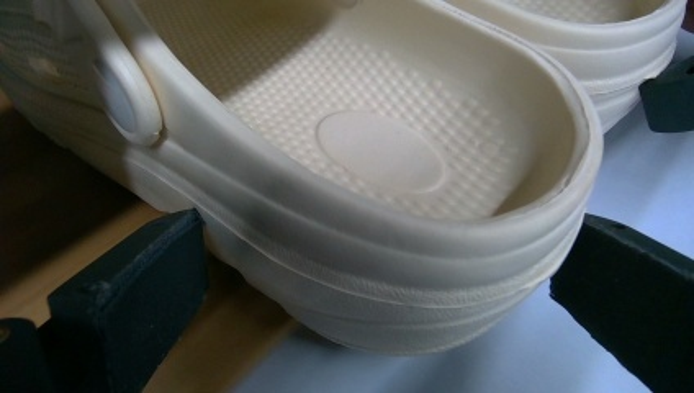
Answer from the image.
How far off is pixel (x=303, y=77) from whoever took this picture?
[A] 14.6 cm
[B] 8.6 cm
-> [A] 14.6 cm
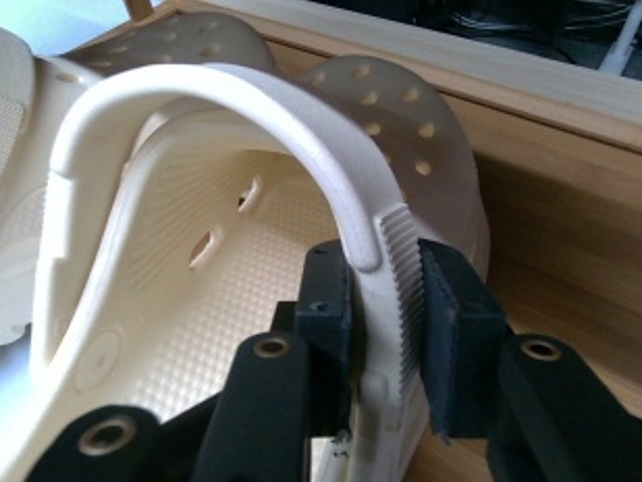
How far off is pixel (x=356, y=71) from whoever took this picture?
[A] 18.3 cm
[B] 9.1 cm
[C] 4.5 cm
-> [A] 18.3 cm
